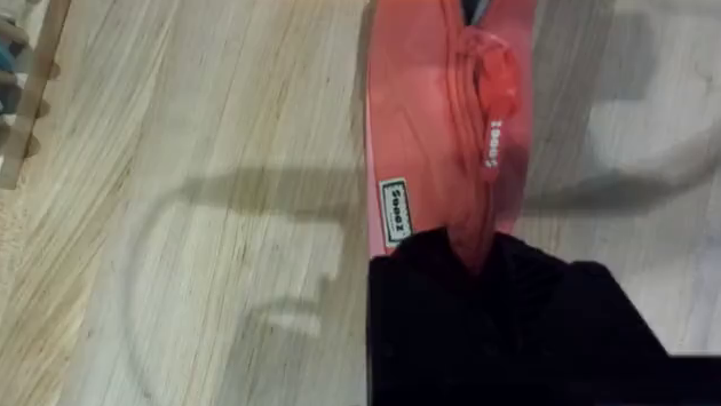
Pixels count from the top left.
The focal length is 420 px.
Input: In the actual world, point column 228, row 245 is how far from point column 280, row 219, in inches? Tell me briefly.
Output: Straight line: 1.4 in.
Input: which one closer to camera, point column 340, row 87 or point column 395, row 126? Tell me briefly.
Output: Point column 395, row 126, it seems.
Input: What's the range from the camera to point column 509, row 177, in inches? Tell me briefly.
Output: Maybe 7.1 in.
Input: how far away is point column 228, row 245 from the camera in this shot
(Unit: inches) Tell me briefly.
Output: Approximately 10.1 in.
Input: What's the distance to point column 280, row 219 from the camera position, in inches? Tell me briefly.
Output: About 10.2 in.
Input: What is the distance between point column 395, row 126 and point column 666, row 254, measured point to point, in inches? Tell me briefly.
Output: Estimated: 8.0 in.
